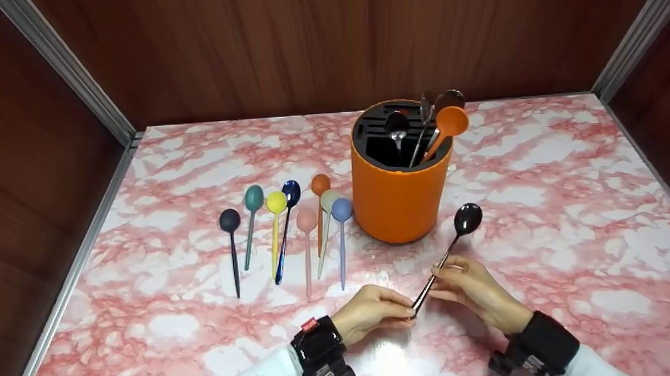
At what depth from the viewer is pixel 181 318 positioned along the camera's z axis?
22.56 inches

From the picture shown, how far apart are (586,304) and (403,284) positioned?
0.282 m

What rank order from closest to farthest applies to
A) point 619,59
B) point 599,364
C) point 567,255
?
point 599,364 < point 567,255 < point 619,59

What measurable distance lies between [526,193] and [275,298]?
51.0 centimetres

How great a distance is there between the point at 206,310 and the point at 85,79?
0.568 metres

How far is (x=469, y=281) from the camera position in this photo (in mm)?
456

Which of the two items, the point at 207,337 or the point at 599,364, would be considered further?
the point at 207,337

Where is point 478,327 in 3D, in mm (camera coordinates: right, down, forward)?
(221, 214, 518)

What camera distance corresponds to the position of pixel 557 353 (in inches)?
15.22

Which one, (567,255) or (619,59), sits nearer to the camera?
(567,255)

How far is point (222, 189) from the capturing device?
0.722 metres

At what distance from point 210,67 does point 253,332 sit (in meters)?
0.554

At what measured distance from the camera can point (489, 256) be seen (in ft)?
1.908

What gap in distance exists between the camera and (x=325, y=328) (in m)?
0.425

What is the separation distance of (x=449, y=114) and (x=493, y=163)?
33.1cm

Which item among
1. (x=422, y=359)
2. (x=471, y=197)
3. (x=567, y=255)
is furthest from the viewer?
(x=471, y=197)

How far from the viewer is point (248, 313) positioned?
0.566 meters

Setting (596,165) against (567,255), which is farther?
(596,165)

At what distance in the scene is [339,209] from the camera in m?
0.652

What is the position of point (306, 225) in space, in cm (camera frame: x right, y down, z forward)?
(-5.5, 7.1, 64.3)

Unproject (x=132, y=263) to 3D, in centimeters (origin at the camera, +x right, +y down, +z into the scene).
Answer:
(-38.1, 14.1, 64.2)

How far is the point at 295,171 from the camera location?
0.731 meters

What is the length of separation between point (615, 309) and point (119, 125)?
1075 mm
